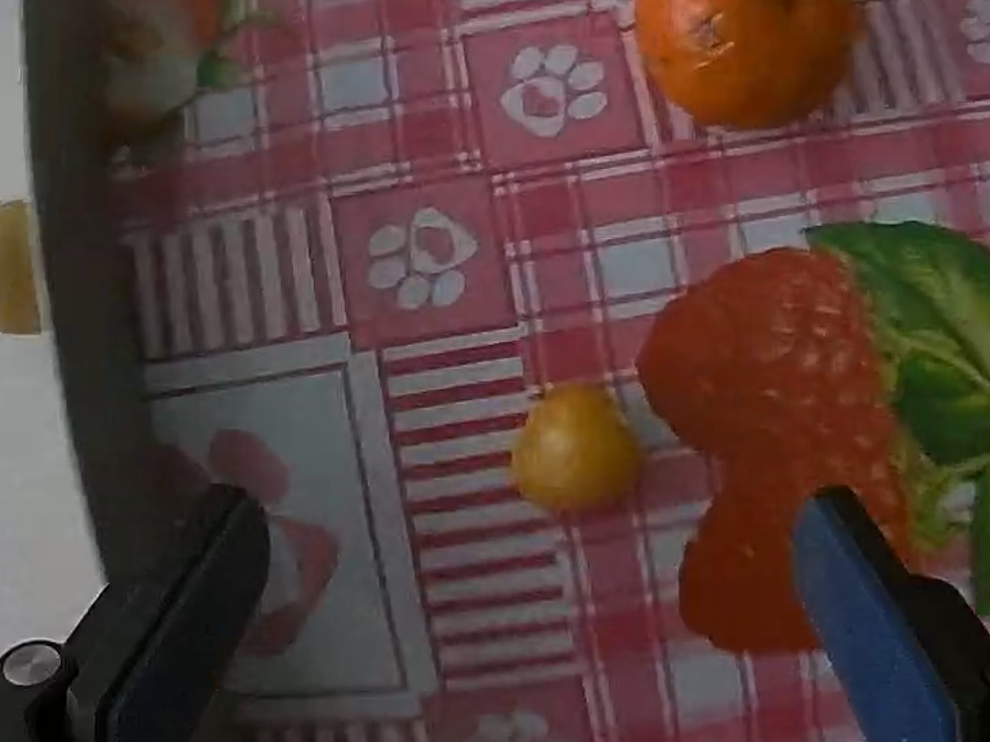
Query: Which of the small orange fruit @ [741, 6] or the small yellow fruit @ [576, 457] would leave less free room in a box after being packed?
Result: the small orange fruit
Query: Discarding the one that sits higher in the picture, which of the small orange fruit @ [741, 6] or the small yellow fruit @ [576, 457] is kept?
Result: the small yellow fruit
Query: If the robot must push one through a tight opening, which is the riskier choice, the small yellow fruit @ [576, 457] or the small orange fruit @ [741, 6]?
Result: the small orange fruit
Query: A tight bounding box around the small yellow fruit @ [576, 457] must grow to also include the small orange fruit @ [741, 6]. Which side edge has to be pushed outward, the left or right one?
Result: right
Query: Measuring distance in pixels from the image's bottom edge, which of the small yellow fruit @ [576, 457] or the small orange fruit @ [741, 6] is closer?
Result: the small yellow fruit
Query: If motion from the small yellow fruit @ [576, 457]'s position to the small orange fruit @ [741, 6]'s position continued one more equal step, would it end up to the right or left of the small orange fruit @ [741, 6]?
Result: right
